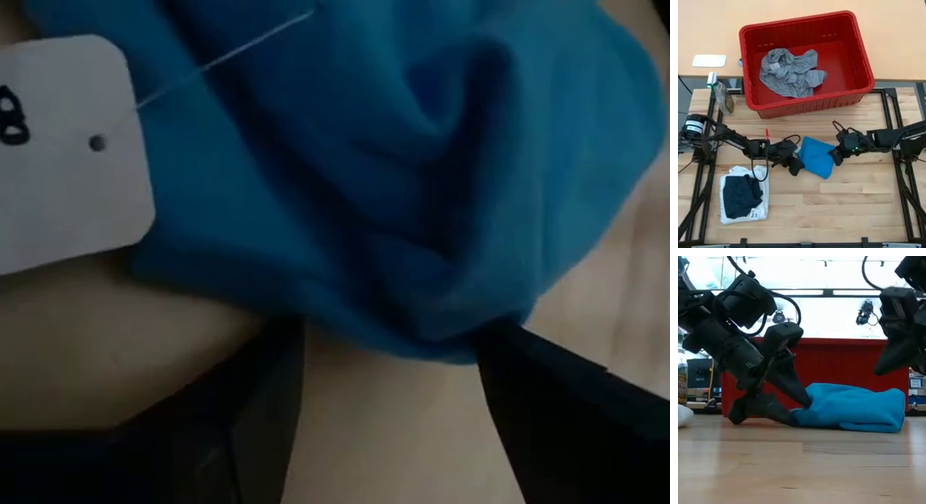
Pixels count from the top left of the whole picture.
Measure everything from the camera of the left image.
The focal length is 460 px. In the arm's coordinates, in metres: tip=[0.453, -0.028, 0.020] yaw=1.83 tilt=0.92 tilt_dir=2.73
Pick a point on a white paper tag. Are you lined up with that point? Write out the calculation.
White paper tag: at (1, 156)
Where the gripper would land if lowered straight down: (399, 337)
Offset right in the picture ≈ -0.082 m
Offset up in the picture ≈ 0.023 m
Picture right, in the arm's axes = (cos(yaw), sin(yaw)) = (cos(1.83), sin(1.83)) = (-0.256, 0.967)
Picture up, in the arm's axes = (-sin(yaw), cos(yaw)) = (-0.967, -0.256)
Move = offset right × picture right + offset up × picture up = -0.082 × (-0.256, 0.967) + 0.023 × (-0.967, -0.256) = (-0.001, -0.085) m
Goal = tip + move = (0.453, -0.028) + (-0.001, -0.085) = (0.452, -0.113) m
Length of the move = √((-0.001)² + (-0.085)²) = 0.085 m
Lined up (within 0.02 m)? 0.085 ≥ 0.02, so no
